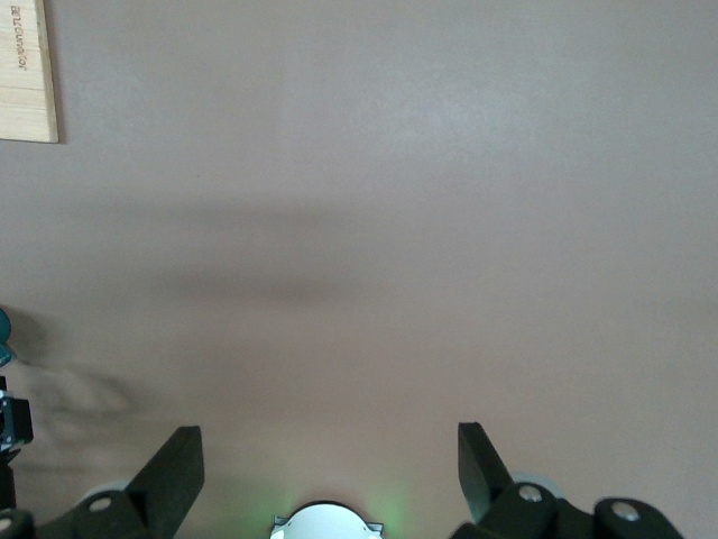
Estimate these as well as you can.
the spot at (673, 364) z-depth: 0.64 meters
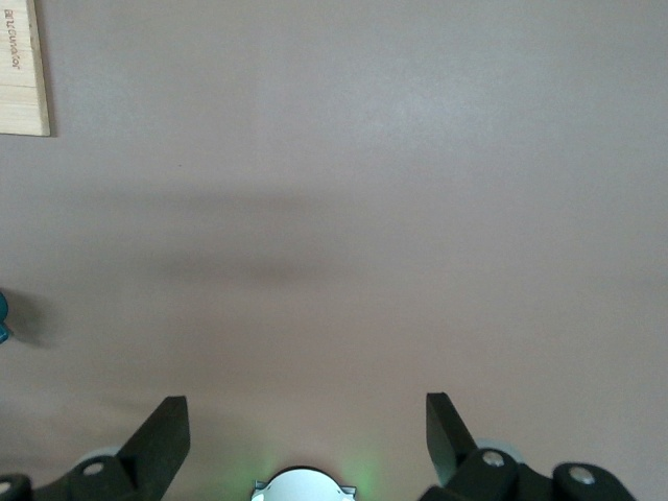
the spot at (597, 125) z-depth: 0.56 meters
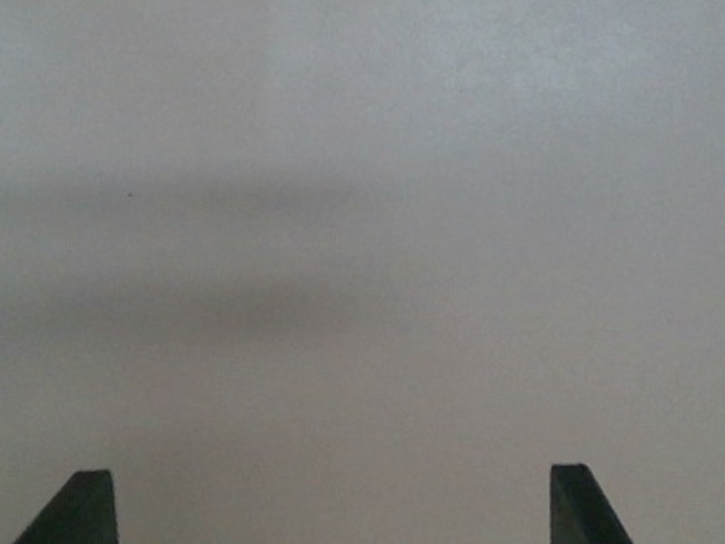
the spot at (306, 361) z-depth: 0.63 meters
